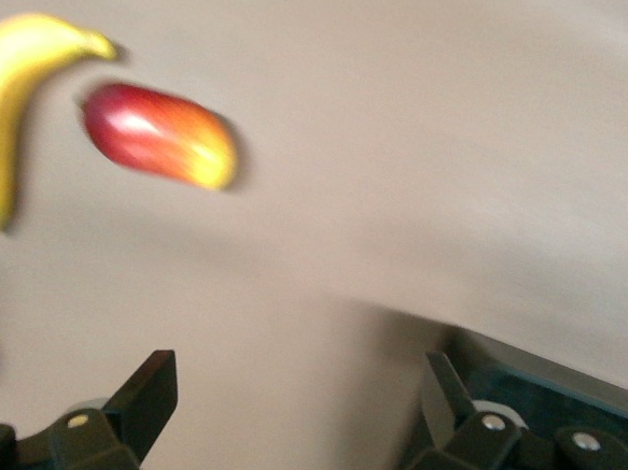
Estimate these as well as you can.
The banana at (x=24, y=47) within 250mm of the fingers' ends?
nope
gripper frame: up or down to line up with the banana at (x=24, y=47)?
up
